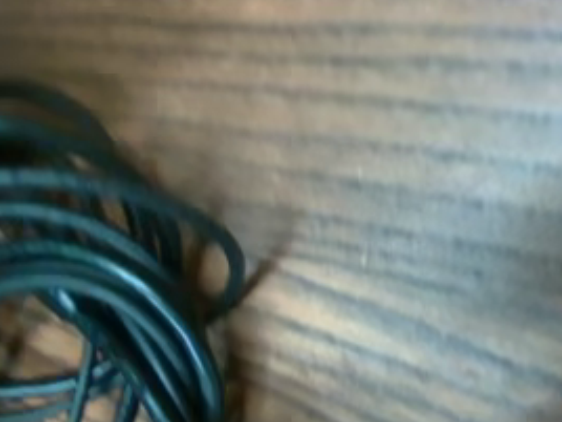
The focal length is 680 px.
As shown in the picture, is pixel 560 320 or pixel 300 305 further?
pixel 300 305

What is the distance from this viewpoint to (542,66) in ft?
0.426

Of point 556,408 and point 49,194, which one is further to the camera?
point 49,194

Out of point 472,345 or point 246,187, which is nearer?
point 472,345

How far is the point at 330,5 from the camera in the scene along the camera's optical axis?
148mm

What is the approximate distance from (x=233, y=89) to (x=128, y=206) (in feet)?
0.117

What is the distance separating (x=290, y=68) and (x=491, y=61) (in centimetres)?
4.3

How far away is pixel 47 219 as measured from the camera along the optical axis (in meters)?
0.140

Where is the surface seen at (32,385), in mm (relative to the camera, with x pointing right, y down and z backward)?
(-63, 44, -170)

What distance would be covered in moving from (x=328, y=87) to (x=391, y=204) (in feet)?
0.095

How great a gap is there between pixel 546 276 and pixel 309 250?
4.8cm

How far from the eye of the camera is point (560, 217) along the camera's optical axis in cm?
12.6

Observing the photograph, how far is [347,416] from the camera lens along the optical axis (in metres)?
0.140

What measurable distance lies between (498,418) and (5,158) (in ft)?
0.417

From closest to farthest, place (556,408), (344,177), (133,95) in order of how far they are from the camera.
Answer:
(556,408)
(344,177)
(133,95)

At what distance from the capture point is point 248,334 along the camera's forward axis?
0.494 ft

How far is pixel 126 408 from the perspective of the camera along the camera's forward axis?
154 mm

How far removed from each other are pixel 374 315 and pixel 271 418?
0.033m

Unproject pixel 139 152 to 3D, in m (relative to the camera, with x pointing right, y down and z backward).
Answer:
(-0.034, -0.014, -0.166)

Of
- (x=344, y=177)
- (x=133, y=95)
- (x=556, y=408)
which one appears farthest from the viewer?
(x=133, y=95)

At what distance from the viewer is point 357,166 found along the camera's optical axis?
0.143 metres

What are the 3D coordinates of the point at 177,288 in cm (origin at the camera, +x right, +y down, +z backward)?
(-2.2, 1.6, -14.3)

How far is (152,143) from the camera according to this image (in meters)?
0.164
